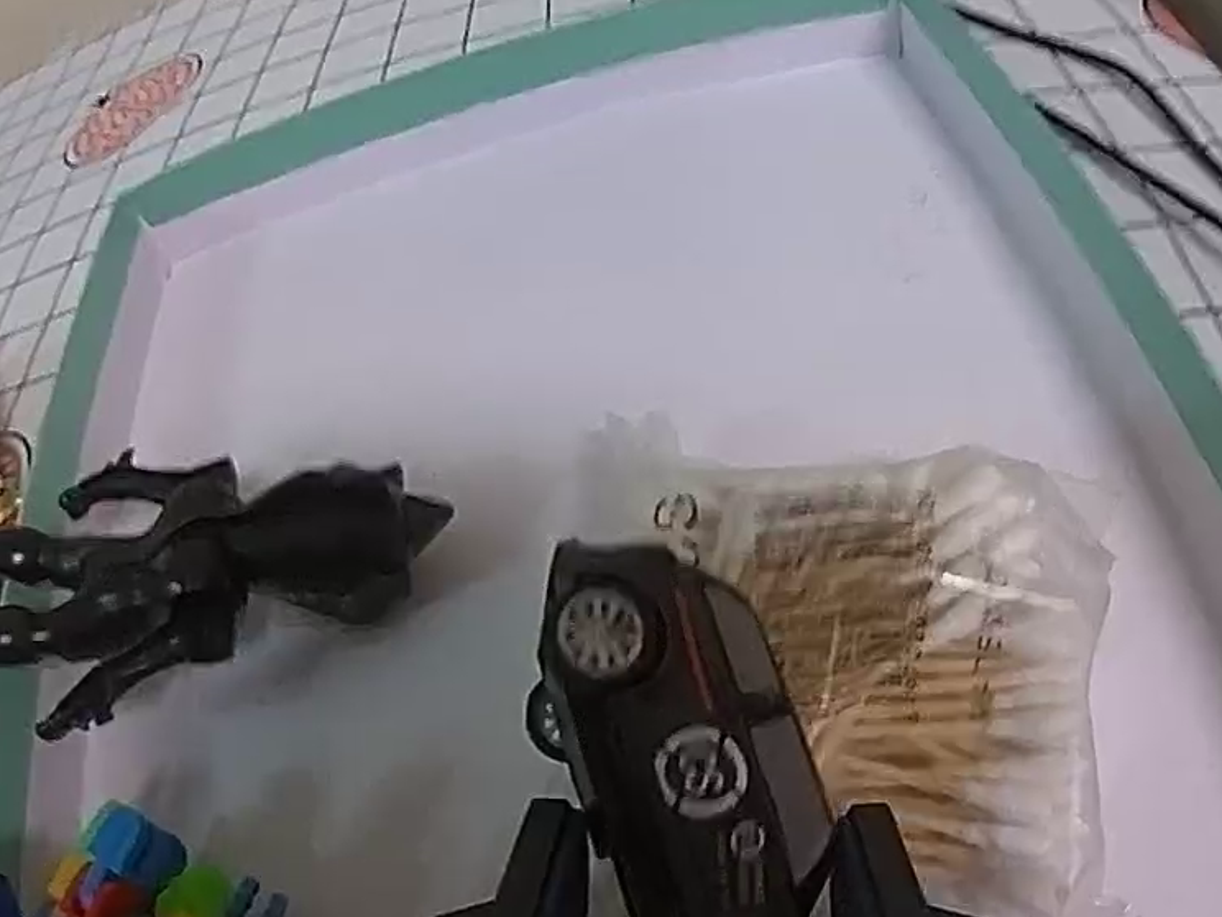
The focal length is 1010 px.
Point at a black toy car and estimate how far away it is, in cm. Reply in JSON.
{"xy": [666, 714], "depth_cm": 11.0}
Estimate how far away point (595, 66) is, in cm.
24.8
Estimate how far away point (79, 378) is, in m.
0.214
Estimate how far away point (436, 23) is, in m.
0.318
